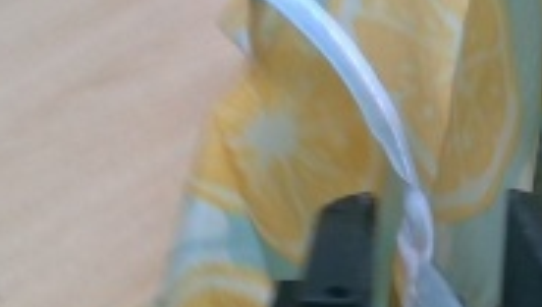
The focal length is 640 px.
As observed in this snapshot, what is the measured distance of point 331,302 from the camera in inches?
2.93

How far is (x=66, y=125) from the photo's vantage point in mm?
268

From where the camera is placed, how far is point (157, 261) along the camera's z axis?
0.210 meters

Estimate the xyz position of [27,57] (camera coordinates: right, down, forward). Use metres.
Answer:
(-0.105, -0.041, 0.307)

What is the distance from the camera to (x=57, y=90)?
285 millimetres

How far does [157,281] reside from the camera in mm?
204

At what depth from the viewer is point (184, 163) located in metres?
0.234

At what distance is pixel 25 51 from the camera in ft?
1.017

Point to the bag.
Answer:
(296, 134)

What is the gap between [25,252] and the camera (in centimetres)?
23.0

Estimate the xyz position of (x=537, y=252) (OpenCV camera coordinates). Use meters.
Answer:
(0.036, 0.013, 0.082)
